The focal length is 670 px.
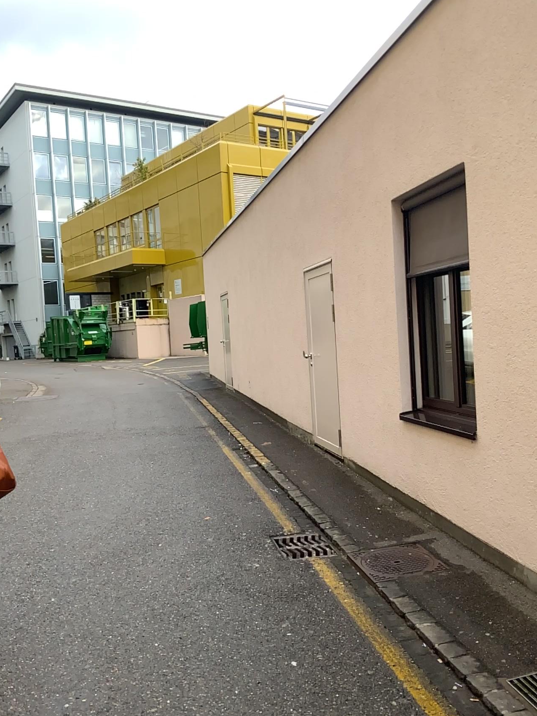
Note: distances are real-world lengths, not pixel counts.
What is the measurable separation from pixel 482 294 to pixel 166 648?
2630 mm

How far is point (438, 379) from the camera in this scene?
488 cm

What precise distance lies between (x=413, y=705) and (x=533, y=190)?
98.8 inches

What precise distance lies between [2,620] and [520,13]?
13.9 feet

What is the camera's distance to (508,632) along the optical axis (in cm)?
331

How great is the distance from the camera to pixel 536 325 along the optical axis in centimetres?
351

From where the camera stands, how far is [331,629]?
349cm

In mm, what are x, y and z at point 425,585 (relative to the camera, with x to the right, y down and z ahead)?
(916, 1321, 3925)

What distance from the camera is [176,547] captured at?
4.81 meters

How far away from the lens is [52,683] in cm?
303

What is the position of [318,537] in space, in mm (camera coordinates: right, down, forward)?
(367, 1318, 4945)

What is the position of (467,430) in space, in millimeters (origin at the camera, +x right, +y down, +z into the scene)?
(1278, 466, 4325)

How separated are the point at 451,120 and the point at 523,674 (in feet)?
10.4

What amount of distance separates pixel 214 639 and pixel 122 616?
1.88ft

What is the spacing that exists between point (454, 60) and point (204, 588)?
11.8 ft

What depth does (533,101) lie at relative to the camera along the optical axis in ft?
11.1

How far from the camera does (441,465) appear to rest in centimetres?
474

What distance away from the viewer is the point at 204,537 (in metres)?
5.02

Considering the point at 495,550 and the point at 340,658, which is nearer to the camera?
the point at 340,658
